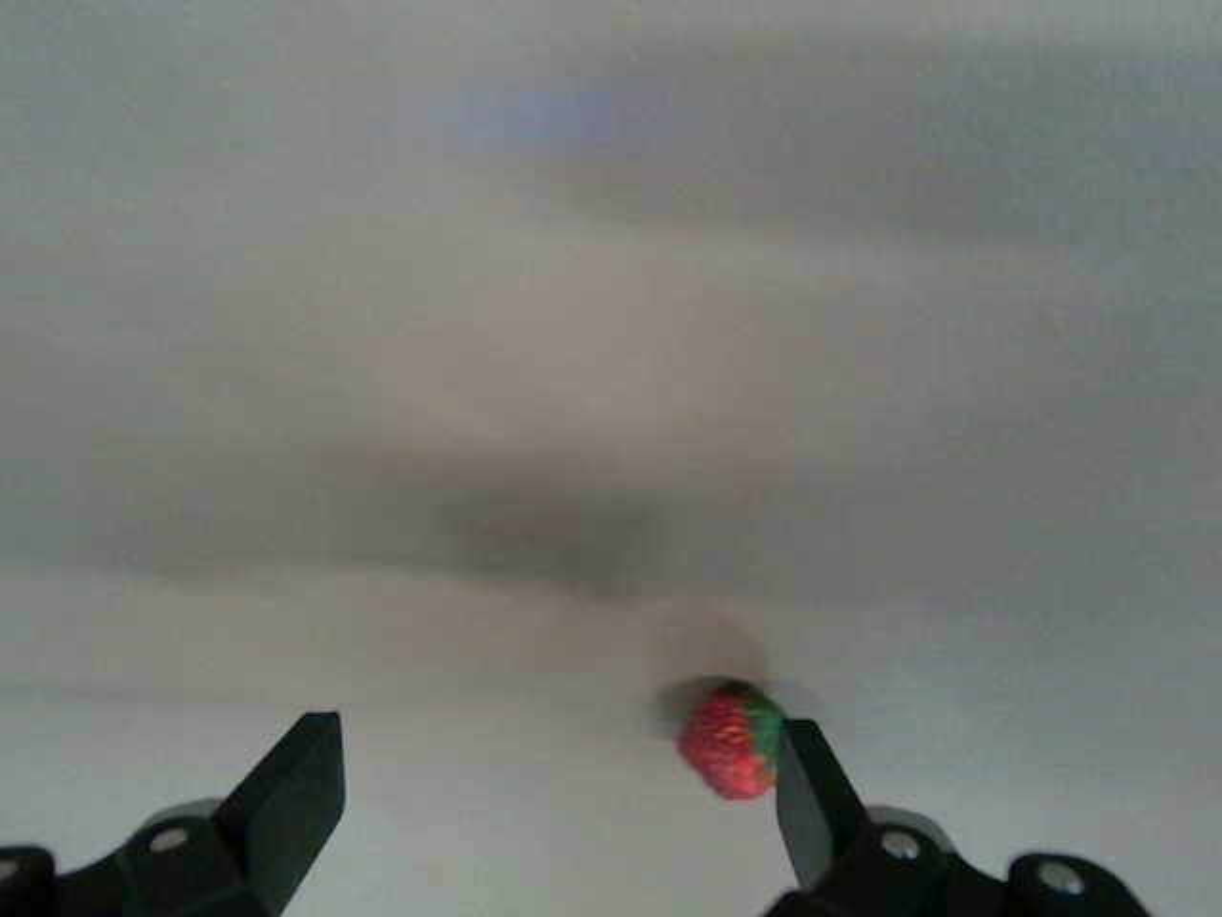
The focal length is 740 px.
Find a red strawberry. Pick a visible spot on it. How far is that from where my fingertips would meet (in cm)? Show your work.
Where the fingertips would meet: at (567, 730), depth ≈ 16.4 cm
Red strawberry: at (732, 734), depth ≈ 21.7 cm
Forward = object depth − fingertip depth = 21.7 − 16.4 = 5.3 cm
Right of the fingertips ≈ 4.5 cm
Down from the fingertips ≈ 2.1 cm
Distance = √(forward² + right² + down²) = √(5.3² + 4.5² + 2.1²) = 7.3 cm
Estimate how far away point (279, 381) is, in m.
0.181
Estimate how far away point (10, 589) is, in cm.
21.7
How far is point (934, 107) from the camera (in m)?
0.148
